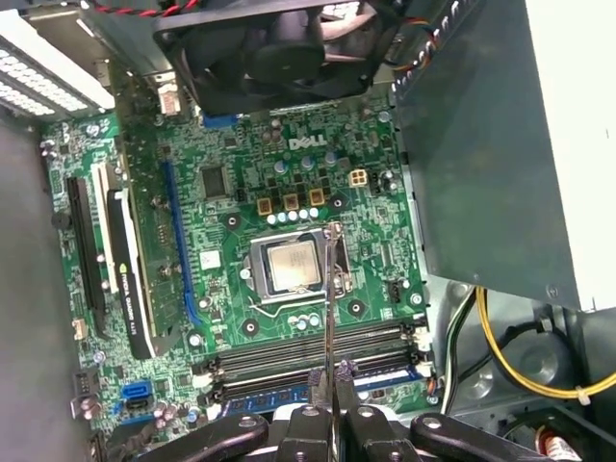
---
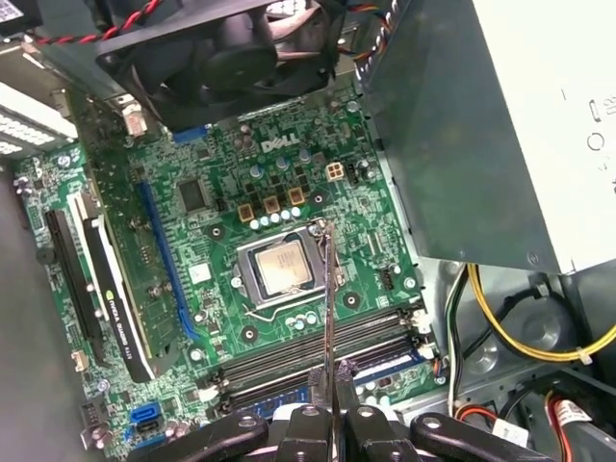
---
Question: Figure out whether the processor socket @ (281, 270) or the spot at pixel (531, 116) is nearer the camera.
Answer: The spot at pixel (531, 116).

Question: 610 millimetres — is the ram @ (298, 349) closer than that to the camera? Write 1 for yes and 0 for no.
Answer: 1

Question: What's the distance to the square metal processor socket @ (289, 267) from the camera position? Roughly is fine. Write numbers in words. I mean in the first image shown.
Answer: Two hundred sixty-three millimetres.

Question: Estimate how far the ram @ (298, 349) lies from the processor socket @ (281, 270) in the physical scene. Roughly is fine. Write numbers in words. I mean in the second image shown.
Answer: Fifty-six millimetres.

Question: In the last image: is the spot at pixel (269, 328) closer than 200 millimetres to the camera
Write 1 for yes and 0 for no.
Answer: 0

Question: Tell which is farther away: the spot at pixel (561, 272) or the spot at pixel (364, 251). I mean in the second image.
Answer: The spot at pixel (364, 251).

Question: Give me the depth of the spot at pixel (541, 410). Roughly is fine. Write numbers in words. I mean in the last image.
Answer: Two hundred fifty-one millimetres.

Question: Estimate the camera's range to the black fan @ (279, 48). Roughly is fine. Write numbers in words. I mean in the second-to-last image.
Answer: One hundred fifty-eight millimetres.

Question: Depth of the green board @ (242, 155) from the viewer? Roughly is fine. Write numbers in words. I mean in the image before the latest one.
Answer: Two hundred sixty-nine millimetres.

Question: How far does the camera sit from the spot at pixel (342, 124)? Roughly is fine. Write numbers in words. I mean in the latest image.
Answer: Two hundred seventy-two millimetres.

